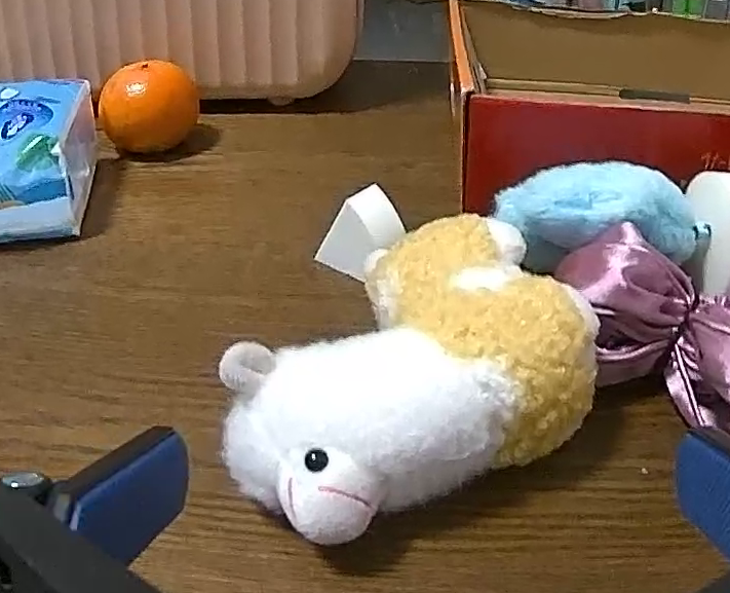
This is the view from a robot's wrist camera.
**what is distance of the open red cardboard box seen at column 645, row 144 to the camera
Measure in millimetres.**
Around 342mm.

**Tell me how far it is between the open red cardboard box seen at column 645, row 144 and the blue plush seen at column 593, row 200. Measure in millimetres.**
Around 88mm.

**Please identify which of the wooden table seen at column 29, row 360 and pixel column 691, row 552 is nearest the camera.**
Pixel column 691, row 552.

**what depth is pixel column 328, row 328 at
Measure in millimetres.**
Around 313mm.

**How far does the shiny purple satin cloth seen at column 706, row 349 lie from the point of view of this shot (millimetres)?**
Around 225mm.

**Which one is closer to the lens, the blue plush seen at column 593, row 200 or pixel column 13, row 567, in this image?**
Pixel column 13, row 567.

